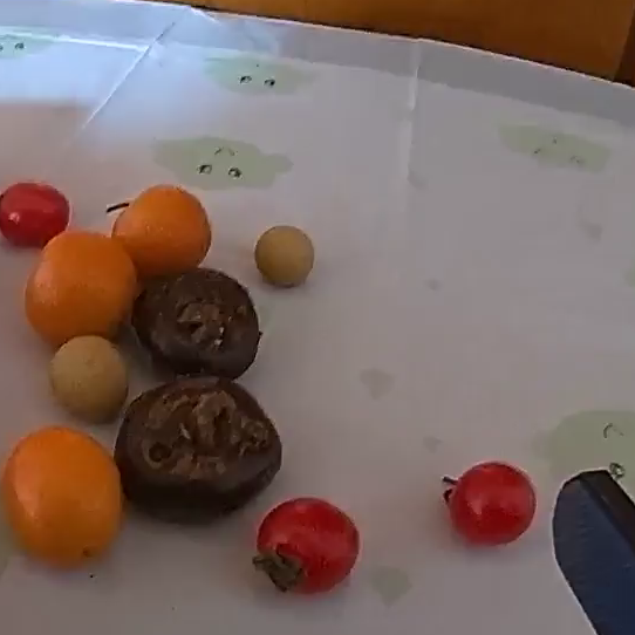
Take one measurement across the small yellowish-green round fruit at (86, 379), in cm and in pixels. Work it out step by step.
Physical size: about 2.6 cm
Edge pixels: (49, 379), (128, 379)
Size in pixels = 128 - 49 = 79 px
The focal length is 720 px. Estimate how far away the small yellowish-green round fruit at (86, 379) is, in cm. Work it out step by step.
Depth = focal length * physical size / size in pixels = 720 * 2.6 / 79 = 23.7 cm
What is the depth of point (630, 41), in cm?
45.8
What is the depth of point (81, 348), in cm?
22.8
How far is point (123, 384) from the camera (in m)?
0.23
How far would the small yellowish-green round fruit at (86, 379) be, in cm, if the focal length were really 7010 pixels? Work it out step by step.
Depth = focal length * physical size / size in pixels = 7010 * 2.6 / 79 = 230.7 cm
